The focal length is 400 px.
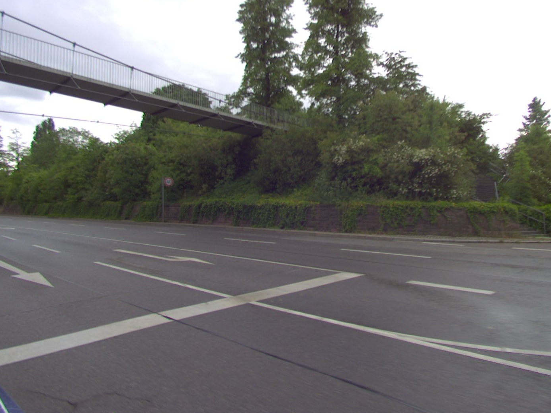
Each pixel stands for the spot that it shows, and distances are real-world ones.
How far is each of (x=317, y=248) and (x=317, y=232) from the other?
4746mm

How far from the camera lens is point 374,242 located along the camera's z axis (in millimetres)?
14687

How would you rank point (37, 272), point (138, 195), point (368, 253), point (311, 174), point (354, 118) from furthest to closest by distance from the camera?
point (138, 195) → point (354, 118) → point (311, 174) → point (368, 253) → point (37, 272)

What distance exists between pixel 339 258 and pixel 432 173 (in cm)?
744

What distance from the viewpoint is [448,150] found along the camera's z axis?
55.4ft

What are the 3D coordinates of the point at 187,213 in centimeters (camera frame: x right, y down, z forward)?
(-563, 43, 2640)

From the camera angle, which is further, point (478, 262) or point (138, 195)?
point (138, 195)

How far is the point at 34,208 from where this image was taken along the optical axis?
1953 inches

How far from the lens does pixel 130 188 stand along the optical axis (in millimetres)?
32408

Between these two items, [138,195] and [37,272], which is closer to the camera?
[37,272]

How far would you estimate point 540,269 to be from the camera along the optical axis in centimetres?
830

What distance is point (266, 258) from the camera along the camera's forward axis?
36.8ft

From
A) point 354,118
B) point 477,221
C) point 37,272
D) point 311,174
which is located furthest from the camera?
point 354,118

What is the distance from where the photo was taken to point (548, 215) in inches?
698

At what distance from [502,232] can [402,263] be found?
840 centimetres

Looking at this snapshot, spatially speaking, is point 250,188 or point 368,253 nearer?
point 368,253

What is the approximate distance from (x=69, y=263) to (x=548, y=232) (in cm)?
1943

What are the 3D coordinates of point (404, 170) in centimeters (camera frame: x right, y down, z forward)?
(545, -147, 1634)

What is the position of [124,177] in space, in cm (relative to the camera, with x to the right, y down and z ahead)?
(-1161, -219, 3180)

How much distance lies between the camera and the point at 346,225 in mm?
17211

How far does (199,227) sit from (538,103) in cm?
4290

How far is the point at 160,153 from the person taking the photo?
1335 inches

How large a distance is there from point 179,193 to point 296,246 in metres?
17.9
